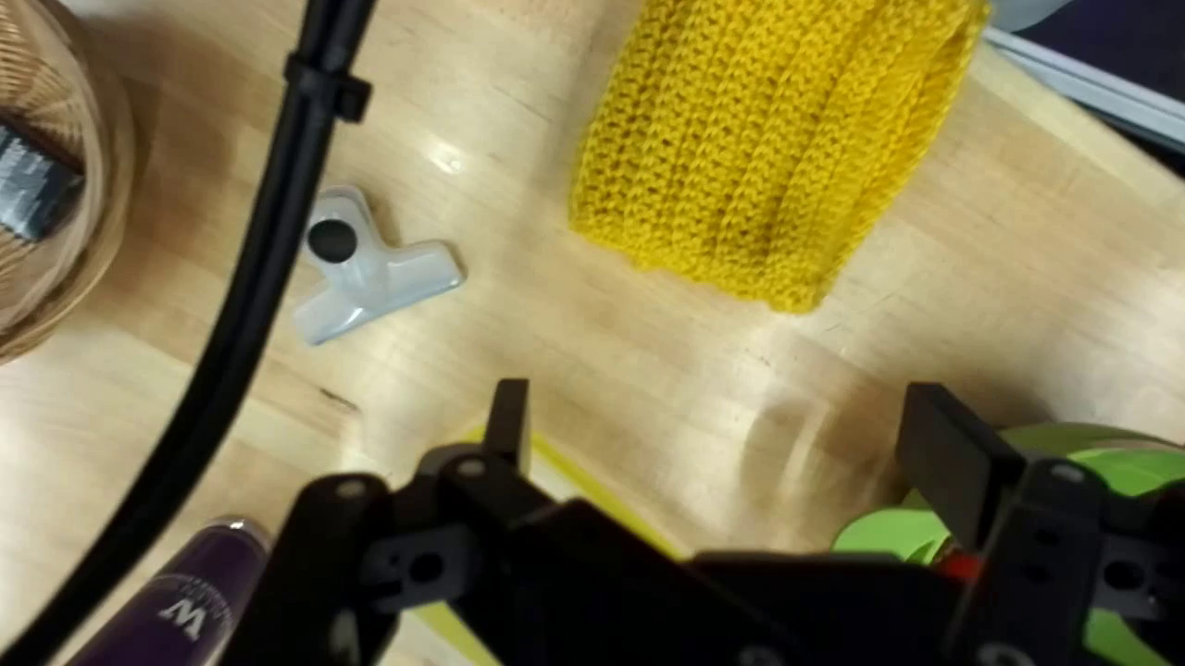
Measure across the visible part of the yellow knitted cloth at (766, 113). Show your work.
True size ≈ 14.6 cm
Edges: (623, 53), (910, 175)
Size in the image = √((910 − 623)² + (175 − 53)²) = 312 px
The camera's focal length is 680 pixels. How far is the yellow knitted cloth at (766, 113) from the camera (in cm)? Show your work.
Depth = focal length × true size ÷ size in the image = 680 × 14.6 ÷ 312 = 31.8 cm
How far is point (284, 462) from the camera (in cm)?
38.1
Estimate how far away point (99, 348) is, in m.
0.360
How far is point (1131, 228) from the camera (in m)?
0.373
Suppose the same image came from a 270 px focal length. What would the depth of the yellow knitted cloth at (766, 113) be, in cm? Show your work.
Depth = focal length × true size ÷ size in the image = 270 × 14.6 ÷ 312 = 12.6 cm
